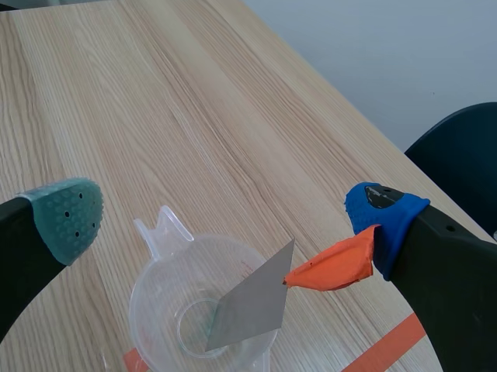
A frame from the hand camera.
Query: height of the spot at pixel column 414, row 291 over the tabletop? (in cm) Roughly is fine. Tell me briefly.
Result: Its height is 22cm.
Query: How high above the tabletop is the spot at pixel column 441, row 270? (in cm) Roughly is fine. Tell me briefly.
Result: Its height is 23cm.
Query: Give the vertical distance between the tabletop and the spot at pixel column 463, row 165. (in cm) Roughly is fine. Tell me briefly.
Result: It's 2cm up.
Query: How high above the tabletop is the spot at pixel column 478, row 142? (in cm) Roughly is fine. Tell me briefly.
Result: It's 5cm up.
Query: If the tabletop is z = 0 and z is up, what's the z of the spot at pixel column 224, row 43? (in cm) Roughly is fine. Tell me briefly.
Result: It's 0cm up.
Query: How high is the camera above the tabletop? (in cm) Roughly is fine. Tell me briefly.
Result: The camera is at 29cm.
